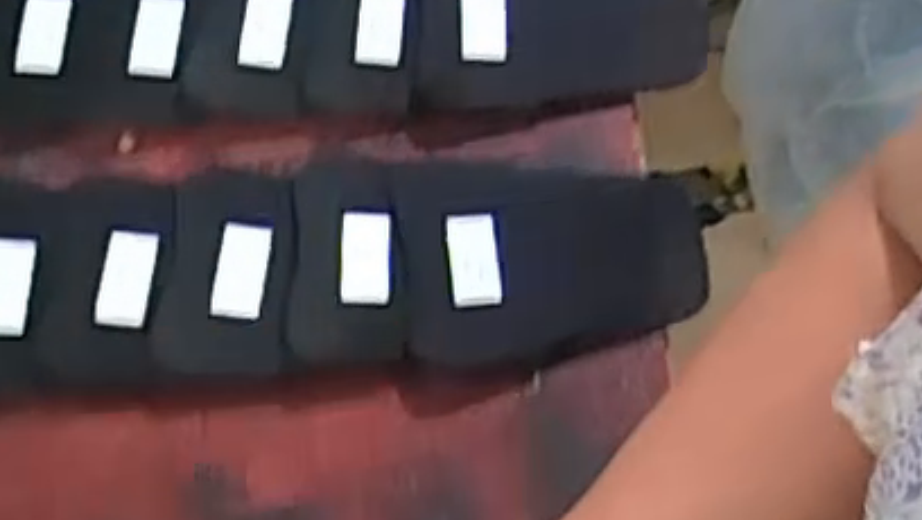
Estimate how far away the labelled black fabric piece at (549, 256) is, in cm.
60.1
